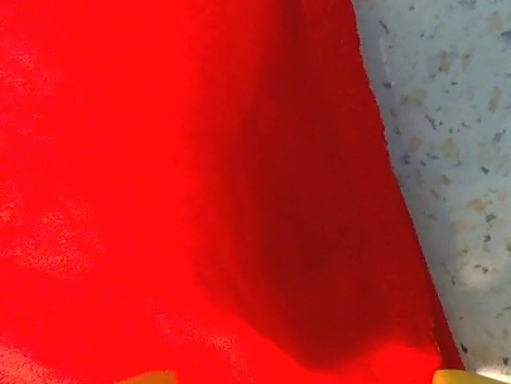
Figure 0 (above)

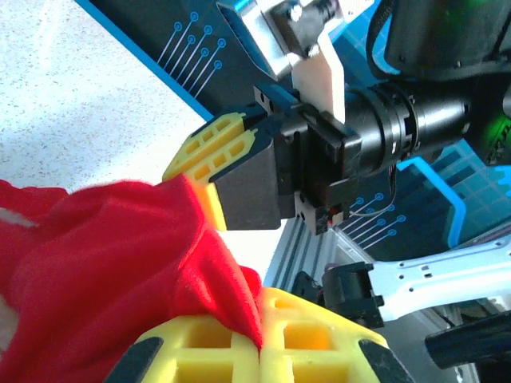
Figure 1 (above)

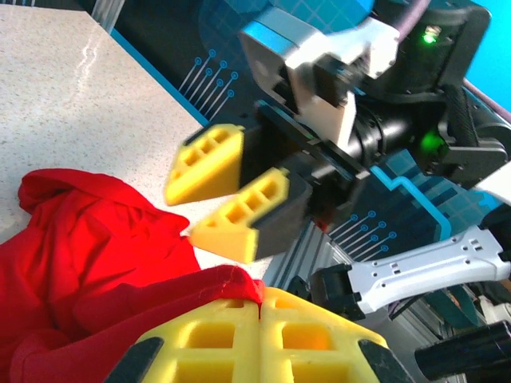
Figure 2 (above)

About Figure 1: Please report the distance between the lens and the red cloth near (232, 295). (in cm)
roughly 7.5 centimetres
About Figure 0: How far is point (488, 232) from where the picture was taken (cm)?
roughly 8.8 centimetres
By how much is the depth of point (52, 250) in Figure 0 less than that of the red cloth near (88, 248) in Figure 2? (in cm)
24.4 centimetres
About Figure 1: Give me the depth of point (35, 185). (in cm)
roughly 35.8 centimetres
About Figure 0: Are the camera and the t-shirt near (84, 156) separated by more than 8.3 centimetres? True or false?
true
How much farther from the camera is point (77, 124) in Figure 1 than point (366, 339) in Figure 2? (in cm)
38.3 centimetres
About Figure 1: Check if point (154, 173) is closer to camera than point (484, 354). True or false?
true
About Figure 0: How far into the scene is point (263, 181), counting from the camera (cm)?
roughly 9.6 centimetres
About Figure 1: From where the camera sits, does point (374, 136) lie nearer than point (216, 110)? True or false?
true
